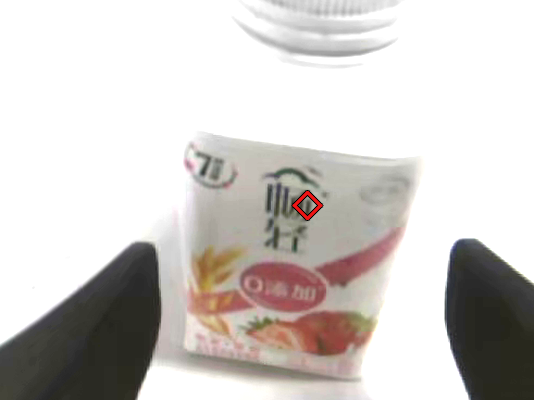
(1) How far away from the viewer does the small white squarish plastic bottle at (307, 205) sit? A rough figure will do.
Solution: 4 inches.
